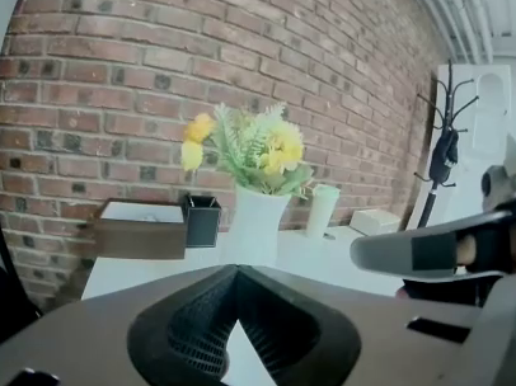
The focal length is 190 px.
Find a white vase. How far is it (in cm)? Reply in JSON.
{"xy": [249, 243], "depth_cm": 25.5}
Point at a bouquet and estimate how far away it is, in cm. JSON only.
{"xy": [258, 147], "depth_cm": 22.0}
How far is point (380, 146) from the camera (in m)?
0.812
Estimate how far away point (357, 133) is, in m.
0.722
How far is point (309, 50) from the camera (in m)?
0.547
